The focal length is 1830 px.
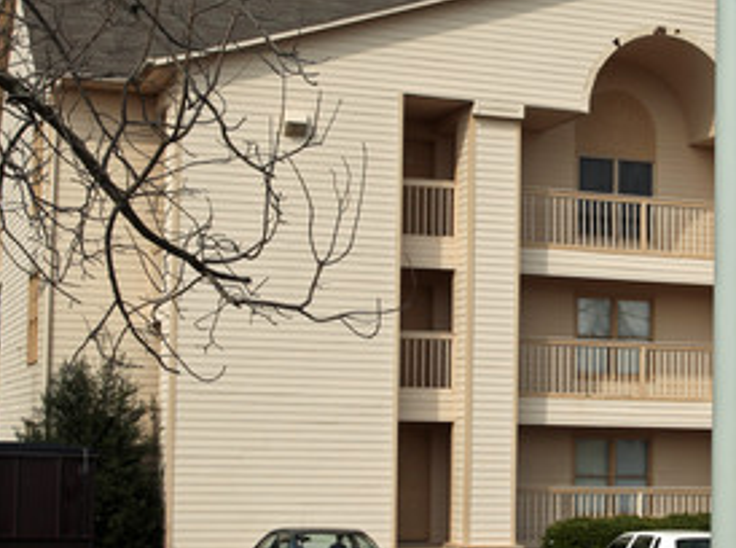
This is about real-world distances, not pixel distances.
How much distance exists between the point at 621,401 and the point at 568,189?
4.24 meters

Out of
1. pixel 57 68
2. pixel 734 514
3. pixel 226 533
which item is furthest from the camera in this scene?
pixel 226 533

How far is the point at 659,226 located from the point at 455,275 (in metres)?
4.50

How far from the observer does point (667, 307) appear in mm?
35808

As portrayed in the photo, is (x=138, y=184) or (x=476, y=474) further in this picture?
(x=476, y=474)

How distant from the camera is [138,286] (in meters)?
31.5

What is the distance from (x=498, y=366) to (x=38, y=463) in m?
15.1

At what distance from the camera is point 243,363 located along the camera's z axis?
99.7 feet

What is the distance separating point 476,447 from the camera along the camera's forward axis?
1253 inches

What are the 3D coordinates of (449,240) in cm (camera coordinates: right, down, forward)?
(145, -60, 3251)

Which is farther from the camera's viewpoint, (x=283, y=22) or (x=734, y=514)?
(x=283, y=22)

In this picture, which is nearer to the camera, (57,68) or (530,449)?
(57,68)

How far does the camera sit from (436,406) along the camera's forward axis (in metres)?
32.1

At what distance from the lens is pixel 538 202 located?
33926mm

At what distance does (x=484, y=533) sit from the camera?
3171 centimetres

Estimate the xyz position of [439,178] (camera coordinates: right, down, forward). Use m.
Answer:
(1.32, -1.77, 34.00)

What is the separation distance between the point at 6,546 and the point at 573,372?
17500mm

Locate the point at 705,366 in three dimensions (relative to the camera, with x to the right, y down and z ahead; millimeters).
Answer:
(6494, 1795, 35020)

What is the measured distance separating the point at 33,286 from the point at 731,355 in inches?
1003

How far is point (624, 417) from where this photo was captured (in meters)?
33.5

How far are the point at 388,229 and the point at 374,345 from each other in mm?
1986

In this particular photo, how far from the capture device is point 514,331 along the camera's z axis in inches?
1268

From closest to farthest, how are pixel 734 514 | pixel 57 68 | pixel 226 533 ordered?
pixel 734 514 → pixel 57 68 → pixel 226 533
